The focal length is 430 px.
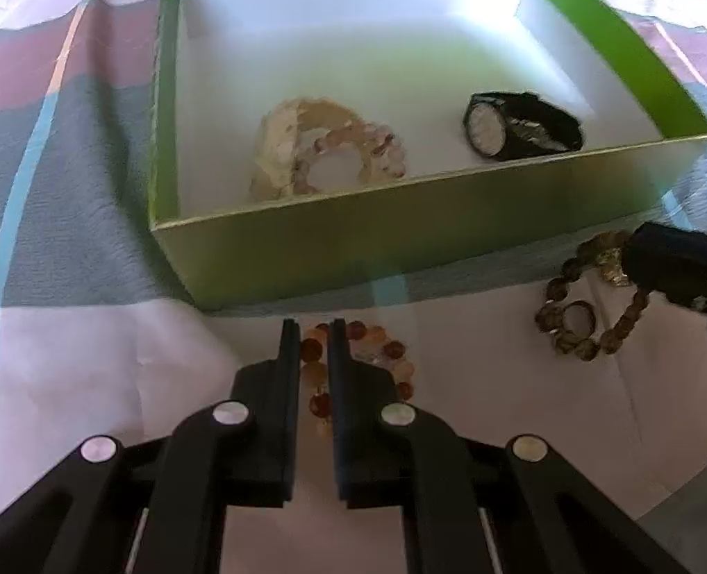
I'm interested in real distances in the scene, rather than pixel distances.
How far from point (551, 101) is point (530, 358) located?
0.594 feet

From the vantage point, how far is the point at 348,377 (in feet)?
0.322

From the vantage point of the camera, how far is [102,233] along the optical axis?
0.598ft

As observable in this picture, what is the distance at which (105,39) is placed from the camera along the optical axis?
0.238m

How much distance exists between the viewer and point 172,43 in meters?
0.173

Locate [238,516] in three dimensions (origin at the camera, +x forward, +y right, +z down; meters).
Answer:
(0.144, -0.041, 0.090)

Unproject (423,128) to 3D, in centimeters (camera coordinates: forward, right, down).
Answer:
(22.9, 4.1, -8.9)

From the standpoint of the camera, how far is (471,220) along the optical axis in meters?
0.158

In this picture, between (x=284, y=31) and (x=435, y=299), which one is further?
(x=284, y=31)

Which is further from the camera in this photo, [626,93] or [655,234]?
[626,93]

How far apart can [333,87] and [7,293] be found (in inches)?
8.59

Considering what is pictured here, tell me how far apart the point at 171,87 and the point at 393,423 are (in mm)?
167

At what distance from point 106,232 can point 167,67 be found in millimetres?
86

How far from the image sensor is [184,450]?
0.069m

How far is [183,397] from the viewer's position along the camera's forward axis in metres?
0.159

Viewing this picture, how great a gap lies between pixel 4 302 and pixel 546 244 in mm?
278

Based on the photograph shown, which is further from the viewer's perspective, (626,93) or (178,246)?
(626,93)

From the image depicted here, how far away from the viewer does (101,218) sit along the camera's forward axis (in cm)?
18.5

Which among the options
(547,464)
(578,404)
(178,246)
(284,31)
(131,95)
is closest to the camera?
(547,464)

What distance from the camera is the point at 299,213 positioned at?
0.123m

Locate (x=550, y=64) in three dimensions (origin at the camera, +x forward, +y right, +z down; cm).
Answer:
(26.9, 15.6, -16.2)

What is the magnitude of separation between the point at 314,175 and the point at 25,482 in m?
0.205

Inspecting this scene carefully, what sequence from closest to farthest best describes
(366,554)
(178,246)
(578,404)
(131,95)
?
(178,246) < (366,554) < (578,404) < (131,95)
